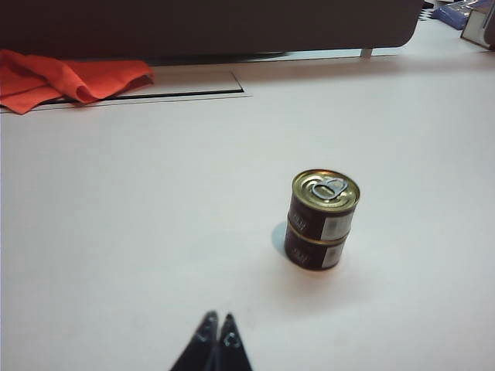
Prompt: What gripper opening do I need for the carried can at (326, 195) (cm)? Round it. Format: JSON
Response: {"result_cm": 5}

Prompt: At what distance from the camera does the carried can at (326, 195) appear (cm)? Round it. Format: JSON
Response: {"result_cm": 27}

